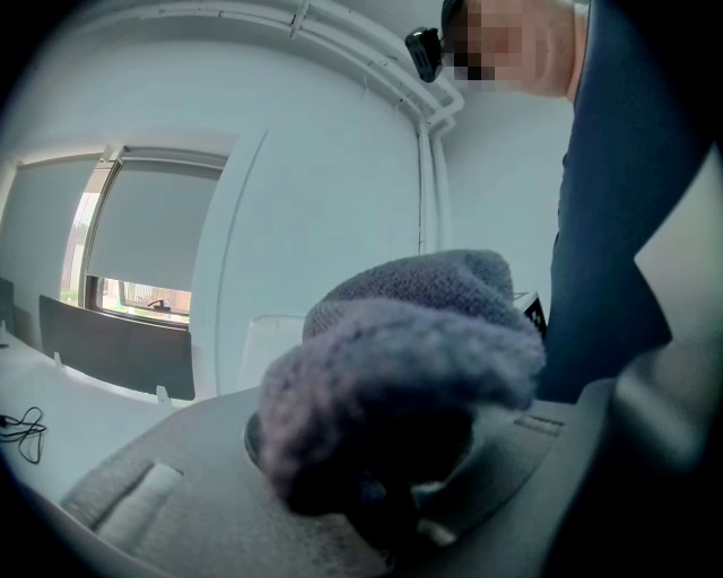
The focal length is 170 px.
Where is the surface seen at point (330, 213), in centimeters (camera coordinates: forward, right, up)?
(77.5, -15.2, 35.7)

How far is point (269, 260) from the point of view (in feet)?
2.048

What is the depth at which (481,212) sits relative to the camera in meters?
1.073

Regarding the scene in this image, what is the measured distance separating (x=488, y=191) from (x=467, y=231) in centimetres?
37.8

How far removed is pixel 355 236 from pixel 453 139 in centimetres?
157.1

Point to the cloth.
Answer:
(407,350)

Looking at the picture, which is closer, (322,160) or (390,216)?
(322,160)

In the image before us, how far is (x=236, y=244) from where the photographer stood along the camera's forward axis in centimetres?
54.8

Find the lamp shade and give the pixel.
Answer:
(266, 352)

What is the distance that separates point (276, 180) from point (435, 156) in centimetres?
149.0

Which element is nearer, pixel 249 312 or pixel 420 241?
pixel 249 312

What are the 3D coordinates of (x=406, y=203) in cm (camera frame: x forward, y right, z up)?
(108.8, 30.3, 58.3)

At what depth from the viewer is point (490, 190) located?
3.339 ft

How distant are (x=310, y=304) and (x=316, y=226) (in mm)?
353

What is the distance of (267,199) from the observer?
0.607 meters

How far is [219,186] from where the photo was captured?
473mm

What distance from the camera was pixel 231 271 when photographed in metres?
0.540

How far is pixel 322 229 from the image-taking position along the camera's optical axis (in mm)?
755
